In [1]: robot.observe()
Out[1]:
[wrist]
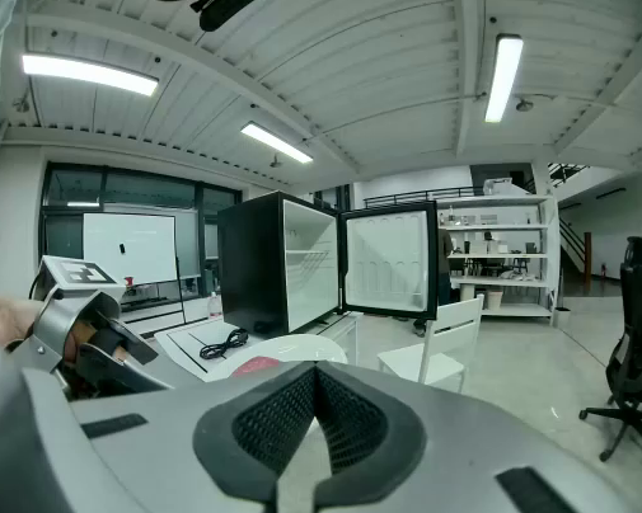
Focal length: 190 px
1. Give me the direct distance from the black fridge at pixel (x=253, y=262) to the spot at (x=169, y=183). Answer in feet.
12
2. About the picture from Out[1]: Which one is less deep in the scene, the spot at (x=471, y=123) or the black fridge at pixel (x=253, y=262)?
black fridge at pixel (x=253, y=262)
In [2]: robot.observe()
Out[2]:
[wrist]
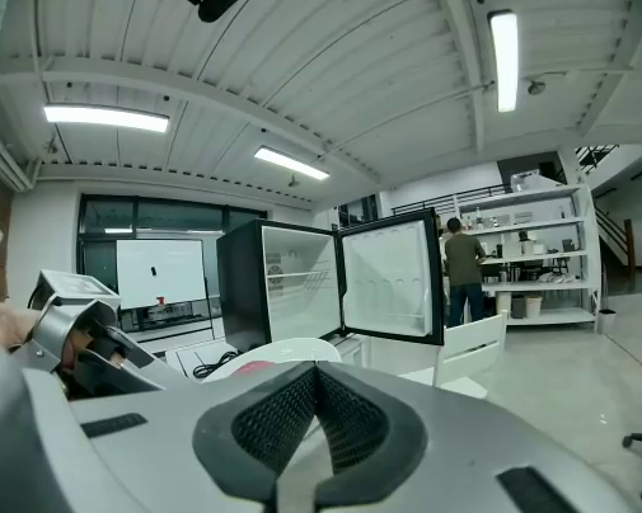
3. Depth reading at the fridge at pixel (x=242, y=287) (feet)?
2
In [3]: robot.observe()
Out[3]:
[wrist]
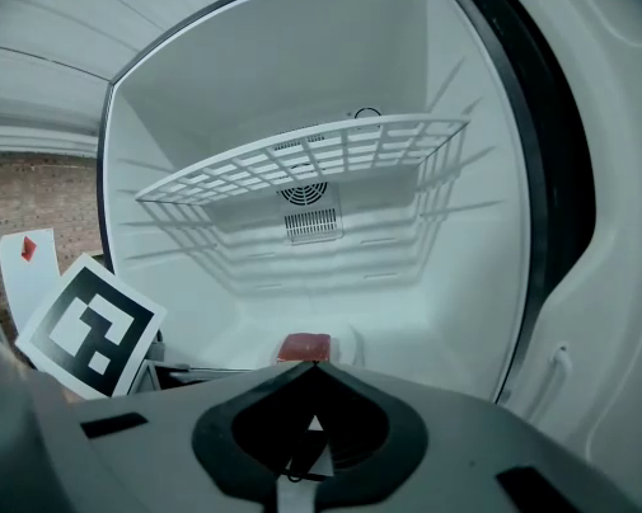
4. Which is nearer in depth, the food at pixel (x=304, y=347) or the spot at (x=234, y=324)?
food at pixel (x=304, y=347)
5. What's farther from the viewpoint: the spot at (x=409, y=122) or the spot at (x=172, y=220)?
spot at (x=172, y=220)
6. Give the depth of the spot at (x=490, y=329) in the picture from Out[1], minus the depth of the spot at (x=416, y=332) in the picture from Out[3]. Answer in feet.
6
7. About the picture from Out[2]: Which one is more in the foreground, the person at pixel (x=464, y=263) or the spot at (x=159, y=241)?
person at pixel (x=464, y=263)
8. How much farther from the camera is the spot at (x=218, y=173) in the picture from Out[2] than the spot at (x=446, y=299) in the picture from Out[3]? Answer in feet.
9
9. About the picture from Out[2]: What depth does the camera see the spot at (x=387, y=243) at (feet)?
2
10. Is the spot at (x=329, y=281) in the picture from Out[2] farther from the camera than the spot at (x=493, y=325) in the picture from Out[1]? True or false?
false
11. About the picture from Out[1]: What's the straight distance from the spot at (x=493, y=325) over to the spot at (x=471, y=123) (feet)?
9
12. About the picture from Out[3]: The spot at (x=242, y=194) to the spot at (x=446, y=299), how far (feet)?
1
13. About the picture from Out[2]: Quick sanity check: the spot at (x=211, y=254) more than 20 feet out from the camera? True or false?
false
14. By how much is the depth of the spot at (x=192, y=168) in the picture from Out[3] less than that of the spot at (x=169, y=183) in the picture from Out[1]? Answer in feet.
9
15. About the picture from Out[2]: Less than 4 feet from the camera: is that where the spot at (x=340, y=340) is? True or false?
true
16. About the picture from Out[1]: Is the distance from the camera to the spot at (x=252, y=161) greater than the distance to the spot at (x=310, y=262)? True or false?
true
